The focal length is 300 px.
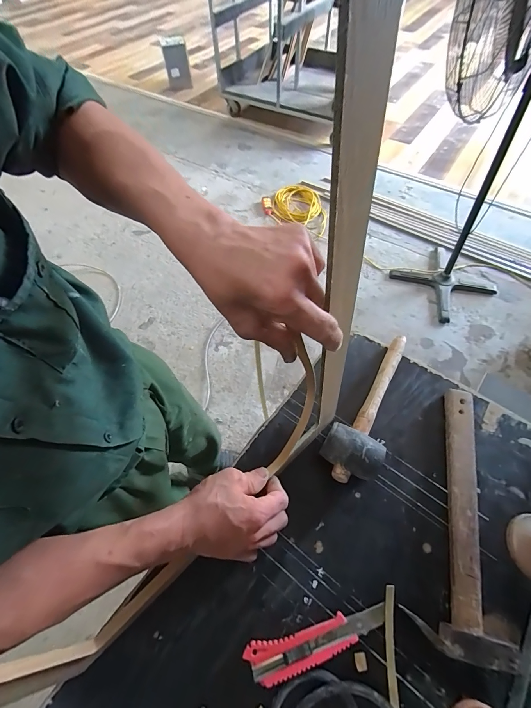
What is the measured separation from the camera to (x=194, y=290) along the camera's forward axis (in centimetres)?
176.7

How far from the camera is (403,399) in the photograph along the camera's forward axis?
1.686ft

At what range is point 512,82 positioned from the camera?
1.05m

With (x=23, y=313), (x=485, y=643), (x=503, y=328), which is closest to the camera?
(x=23, y=313)

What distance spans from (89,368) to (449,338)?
65.82 inches

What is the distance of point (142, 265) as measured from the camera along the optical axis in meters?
1.92

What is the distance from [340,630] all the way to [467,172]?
9.048 feet

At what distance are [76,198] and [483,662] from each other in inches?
106.20

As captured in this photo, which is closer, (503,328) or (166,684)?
(166,684)

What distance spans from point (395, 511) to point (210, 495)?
0.875 feet

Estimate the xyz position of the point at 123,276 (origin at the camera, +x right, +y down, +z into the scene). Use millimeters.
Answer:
(-878, -482, 1879)

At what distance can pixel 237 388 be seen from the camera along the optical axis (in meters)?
1.47

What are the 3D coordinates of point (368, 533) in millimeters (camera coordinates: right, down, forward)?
(141, 246, 416)

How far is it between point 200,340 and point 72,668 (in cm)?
135.9

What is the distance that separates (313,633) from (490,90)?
1.72 meters

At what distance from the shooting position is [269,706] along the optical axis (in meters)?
0.33

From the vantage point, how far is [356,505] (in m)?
0.43

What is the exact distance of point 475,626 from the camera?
349 mm

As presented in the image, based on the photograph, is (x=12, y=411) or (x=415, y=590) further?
(x=415, y=590)

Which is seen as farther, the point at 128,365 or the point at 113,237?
the point at 113,237

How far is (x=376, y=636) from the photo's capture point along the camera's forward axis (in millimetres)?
363

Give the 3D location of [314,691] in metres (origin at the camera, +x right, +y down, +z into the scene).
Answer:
(0.053, 0.370, 0.334)

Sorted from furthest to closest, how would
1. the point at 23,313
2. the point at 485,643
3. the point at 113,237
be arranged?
the point at 113,237, the point at 485,643, the point at 23,313
